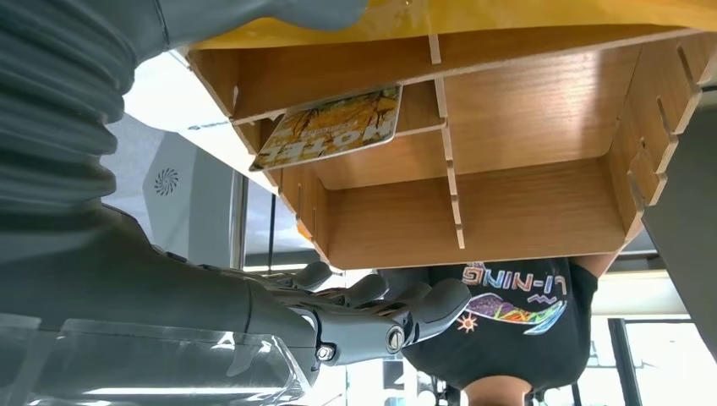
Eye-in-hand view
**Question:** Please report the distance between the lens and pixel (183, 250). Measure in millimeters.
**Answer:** 1067 millimetres.

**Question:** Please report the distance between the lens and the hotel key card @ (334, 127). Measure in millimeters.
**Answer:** 135 millimetres.

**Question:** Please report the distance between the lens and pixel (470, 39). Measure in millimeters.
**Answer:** 139 millimetres.

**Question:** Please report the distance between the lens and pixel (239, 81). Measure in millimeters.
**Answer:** 171 millimetres.

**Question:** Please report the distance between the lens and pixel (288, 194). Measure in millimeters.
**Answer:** 215 millimetres.

